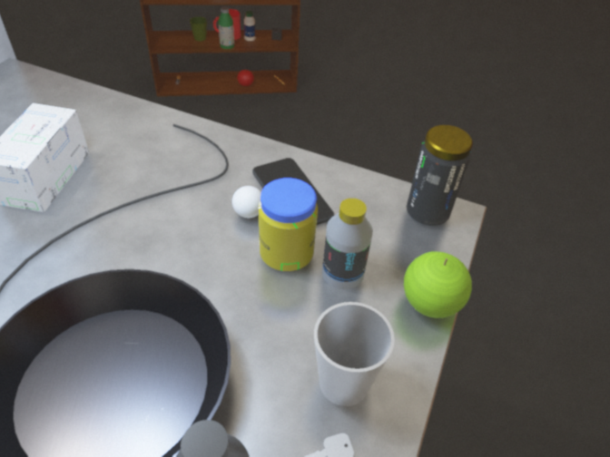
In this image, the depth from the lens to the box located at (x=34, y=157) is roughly 68.2 centimetres.
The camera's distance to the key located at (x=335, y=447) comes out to 51.8 centimetres.
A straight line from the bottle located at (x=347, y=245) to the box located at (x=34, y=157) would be 40.9 centimetres long.
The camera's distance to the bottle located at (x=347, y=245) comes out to 59.6 centimetres.
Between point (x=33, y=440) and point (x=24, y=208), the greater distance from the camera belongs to point (x=24, y=208).
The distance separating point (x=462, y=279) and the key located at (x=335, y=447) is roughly 22.6 centimetres.
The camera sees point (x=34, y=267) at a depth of 65.9 centimetres.
